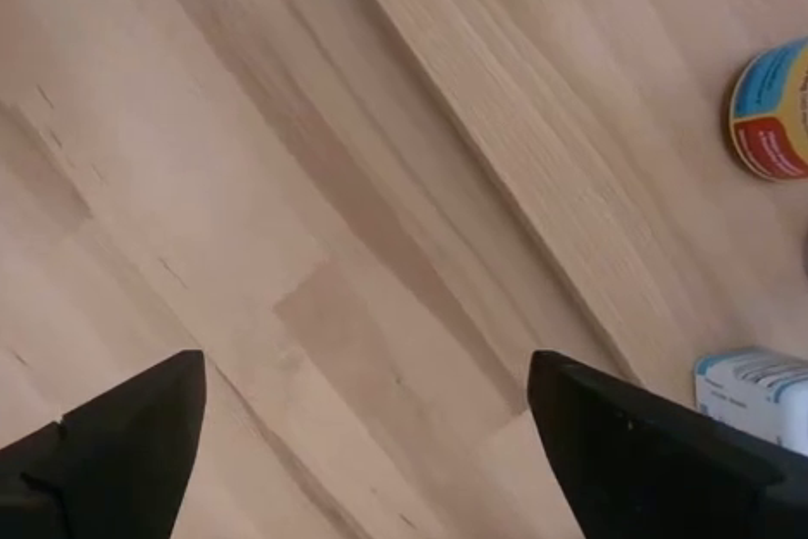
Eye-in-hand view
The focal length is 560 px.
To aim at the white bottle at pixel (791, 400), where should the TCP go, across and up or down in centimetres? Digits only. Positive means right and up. +20.6, -8.8
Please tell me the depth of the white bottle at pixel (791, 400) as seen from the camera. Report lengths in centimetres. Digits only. 25.5
